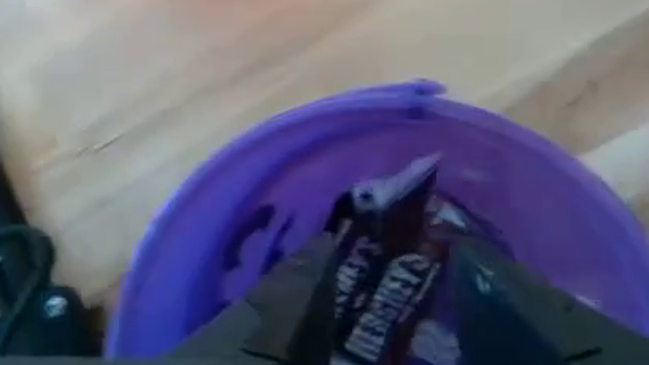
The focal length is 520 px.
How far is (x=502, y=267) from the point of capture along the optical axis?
0.279 feet

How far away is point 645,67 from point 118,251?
10.60 inches

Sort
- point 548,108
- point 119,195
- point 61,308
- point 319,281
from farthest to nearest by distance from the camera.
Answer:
point 119,195
point 61,308
point 548,108
point 319,281

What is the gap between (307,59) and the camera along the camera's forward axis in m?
0.253

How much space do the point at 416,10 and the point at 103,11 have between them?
0.546 feet

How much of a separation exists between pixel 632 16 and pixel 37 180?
0.309 metres

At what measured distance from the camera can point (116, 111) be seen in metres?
0.275

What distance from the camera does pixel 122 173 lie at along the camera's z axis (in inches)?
10.75

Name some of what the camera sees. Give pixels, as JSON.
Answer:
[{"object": "dark brown candy", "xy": [380, 289]}]

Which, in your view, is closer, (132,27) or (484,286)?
(484,286)

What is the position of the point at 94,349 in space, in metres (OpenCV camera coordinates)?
(-0.115, 0.084, 0.265)

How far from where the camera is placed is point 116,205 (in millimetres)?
273

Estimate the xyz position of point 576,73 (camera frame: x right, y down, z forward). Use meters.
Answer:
(0.115, -0.049, 0.226)

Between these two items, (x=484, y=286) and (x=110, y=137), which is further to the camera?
(x=110, y=137)

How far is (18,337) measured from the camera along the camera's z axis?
253mm

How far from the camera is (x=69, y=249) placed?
0.278 meters

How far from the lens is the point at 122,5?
276 mm

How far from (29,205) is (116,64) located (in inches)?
3.56
